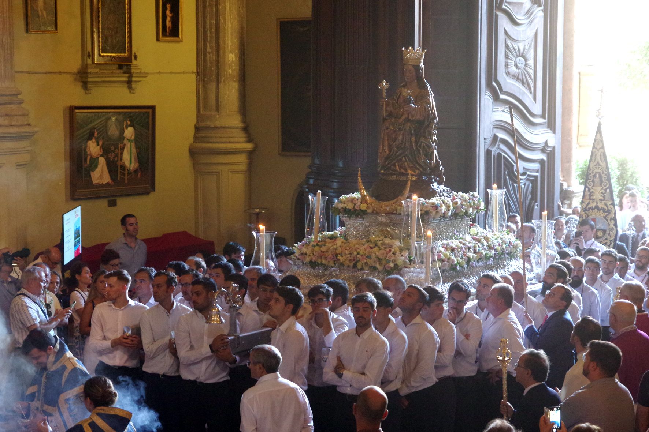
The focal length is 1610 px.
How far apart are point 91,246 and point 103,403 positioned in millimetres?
15550

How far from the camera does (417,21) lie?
74.2 feet

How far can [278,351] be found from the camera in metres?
9.83

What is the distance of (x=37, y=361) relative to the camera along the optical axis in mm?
9876

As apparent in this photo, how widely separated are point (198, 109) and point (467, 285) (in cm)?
1371

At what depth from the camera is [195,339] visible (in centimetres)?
1186

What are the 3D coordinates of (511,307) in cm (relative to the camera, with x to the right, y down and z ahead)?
(150, 74, 1291)

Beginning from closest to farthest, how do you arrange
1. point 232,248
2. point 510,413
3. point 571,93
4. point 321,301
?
1. point 510,413
2. point 321,301
3. point 232,248
4. point 571,93

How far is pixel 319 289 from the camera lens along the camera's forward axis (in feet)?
38.3

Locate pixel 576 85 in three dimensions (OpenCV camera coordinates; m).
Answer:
(5.42, -2.80, 34.62)

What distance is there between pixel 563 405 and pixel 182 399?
3.75 m

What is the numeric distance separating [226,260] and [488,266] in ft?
9.02

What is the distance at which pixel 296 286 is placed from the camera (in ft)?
42.6

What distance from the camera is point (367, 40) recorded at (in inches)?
895

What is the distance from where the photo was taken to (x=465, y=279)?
16.2 m

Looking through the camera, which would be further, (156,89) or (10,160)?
(156,89)

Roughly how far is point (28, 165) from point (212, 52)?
19.1ft

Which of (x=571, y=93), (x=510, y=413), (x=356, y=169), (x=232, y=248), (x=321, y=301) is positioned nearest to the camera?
(x=510, y=413)

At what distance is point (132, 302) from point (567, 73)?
2253 centimetres

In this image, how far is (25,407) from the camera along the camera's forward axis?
9561 mm

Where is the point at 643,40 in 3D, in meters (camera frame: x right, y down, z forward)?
(9.17, -5.05, 46.24)

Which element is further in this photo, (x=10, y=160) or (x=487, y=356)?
(x=10, y=160)

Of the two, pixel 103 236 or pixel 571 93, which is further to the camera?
pixel 571 93
